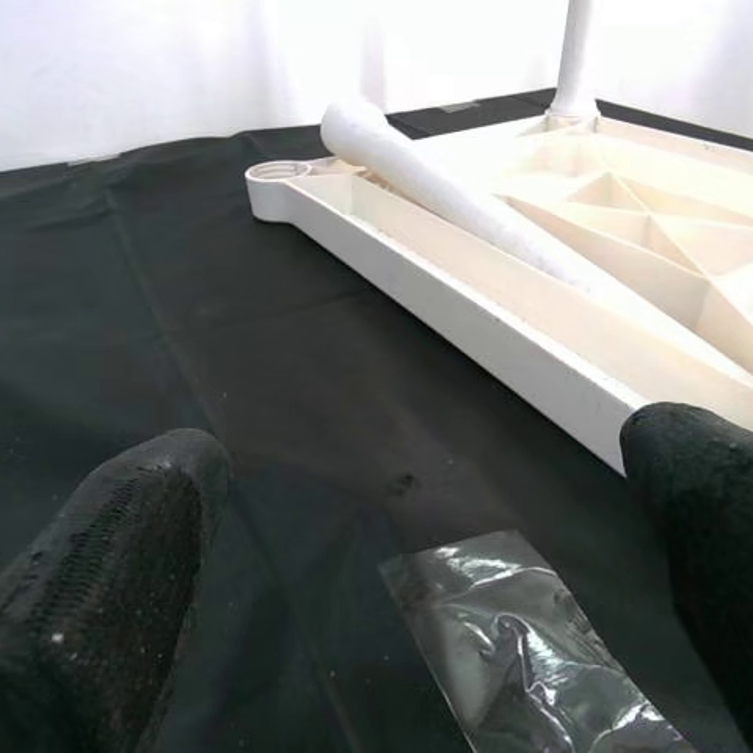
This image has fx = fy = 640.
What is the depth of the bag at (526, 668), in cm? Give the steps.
True size ≈ 5.3 cm
Edges: (459, 722), (588, 620)
Size in pixels = √((588 - 459)² + (722 - 620)²) = 164 px
Depth = focal length · true size / size in pixels = 640 · 5.3 / 164 = 20.7 cm
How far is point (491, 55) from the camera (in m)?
0.824
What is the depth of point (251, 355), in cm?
34.4
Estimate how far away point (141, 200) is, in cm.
53.3
